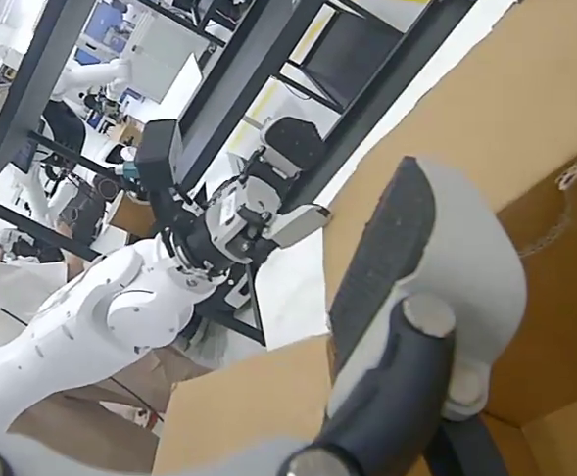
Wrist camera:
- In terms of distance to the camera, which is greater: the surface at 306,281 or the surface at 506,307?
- the surface at 306,281
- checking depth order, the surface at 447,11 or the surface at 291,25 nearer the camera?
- the surface at 291,25
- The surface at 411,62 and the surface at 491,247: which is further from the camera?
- the surface at 411,62
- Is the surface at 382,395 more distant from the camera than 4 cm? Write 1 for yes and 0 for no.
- 1
